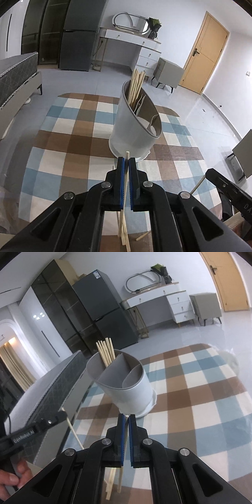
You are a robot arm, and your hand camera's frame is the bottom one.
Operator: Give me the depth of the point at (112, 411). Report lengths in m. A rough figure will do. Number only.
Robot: 0.38
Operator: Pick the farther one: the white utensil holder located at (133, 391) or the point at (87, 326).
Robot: point at (87, 326)
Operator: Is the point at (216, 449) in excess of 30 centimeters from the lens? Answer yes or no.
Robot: no
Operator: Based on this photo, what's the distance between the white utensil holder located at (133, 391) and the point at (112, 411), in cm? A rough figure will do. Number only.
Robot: 16
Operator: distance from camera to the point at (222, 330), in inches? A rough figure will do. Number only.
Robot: 43
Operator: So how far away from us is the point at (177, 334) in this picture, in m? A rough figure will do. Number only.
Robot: 1.52
